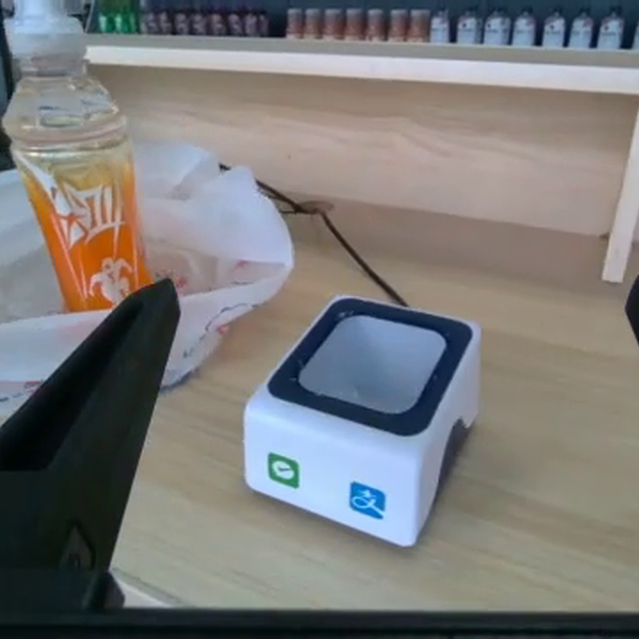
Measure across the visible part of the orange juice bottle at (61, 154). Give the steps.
Actual size ≈ 6.6 cm
Edge pixels: (19, 170), (126, 131)
Apparent size = √((126 − 19)² + (170 − 131)²) = 114 px
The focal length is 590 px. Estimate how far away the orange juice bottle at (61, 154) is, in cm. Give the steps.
Depth = focal length × actual size ÷ apparent size = 590 × 6.6 ÷ 114 = 34.2 cm
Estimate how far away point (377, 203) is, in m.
0.71
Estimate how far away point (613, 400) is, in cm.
38.2
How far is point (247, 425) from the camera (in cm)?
29.5
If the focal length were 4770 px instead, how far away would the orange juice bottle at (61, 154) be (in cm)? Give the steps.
Depth = focal length × actual size ÷ apparent size = 4770 × 6.6 ÷ 114 = 276.2 cm
